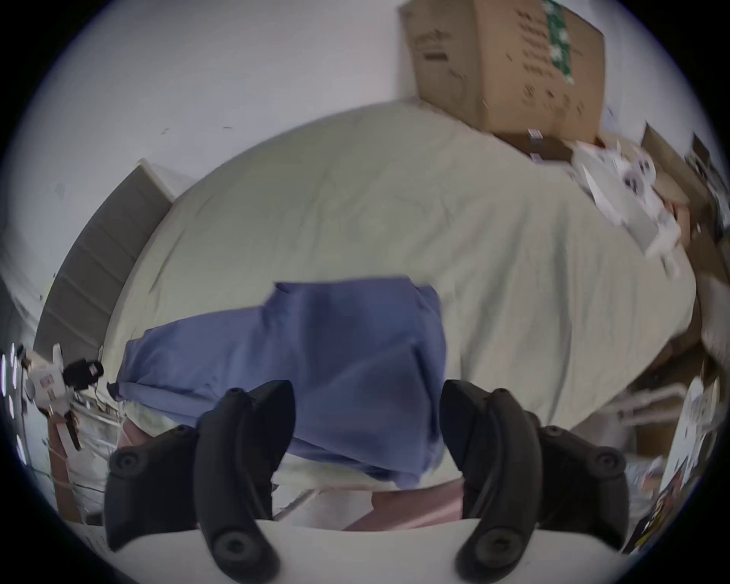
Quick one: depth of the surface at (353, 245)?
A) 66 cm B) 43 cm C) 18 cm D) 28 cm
D) 28 cm
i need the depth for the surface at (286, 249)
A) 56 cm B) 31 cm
B) 31 cm
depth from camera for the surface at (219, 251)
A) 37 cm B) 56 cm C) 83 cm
A) 37 cm
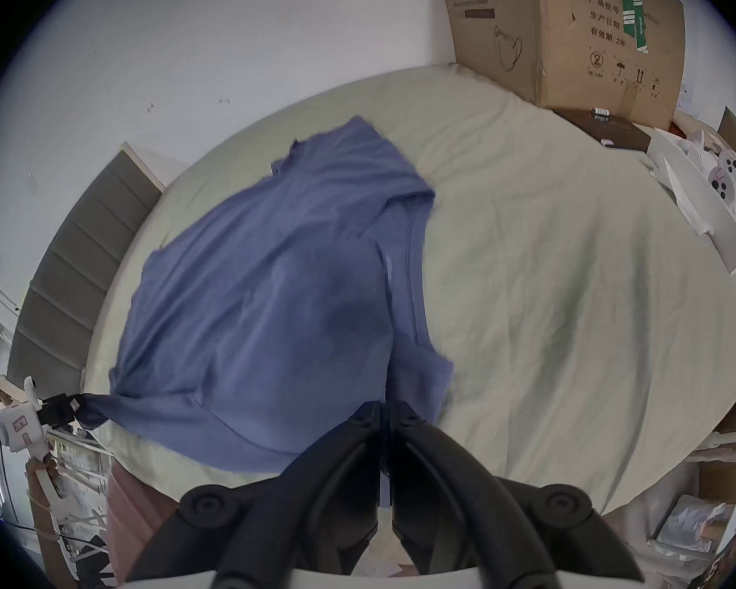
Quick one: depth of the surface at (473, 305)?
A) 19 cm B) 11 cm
A) 19 cm
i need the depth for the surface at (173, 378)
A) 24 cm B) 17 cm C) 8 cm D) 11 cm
A) 24 cm
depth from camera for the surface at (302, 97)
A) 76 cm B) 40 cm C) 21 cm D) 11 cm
A) 76 cm
